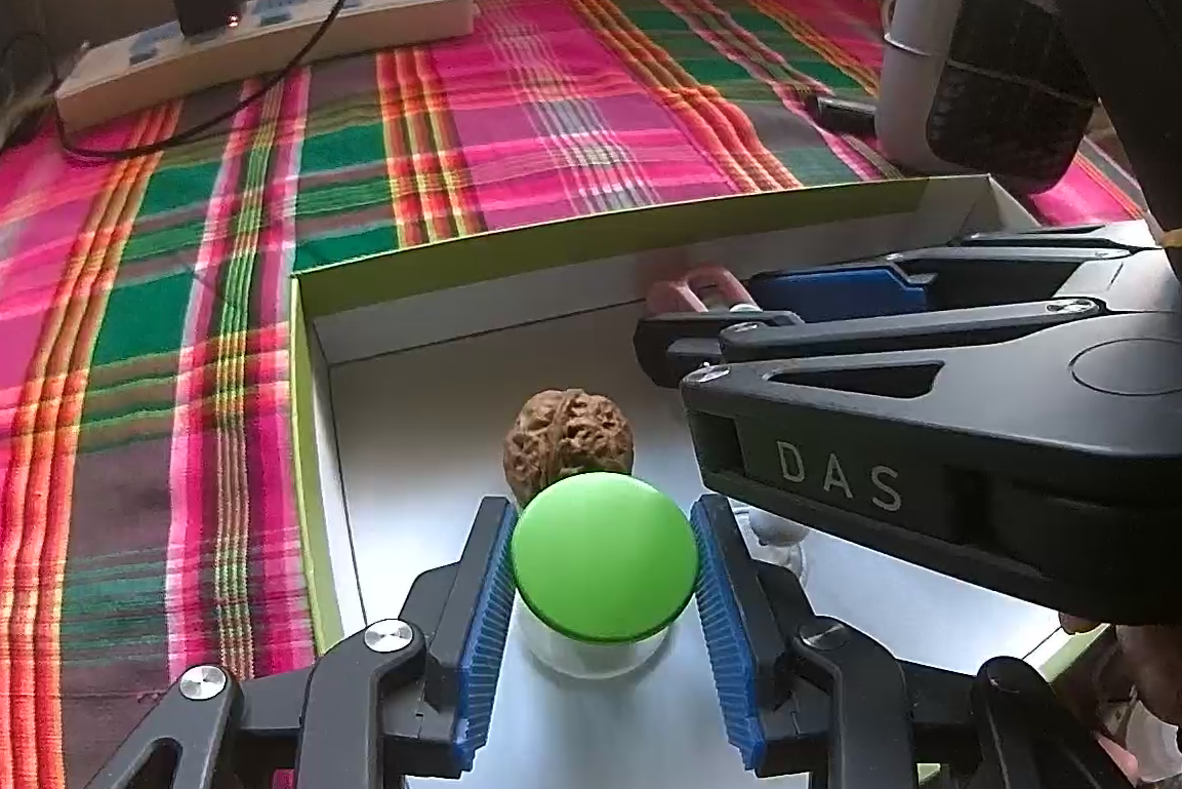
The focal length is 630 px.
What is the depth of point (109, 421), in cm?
14.4
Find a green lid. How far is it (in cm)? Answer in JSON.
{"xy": [605, 560], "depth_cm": 10.3}
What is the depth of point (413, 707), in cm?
6.9
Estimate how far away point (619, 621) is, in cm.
9.7
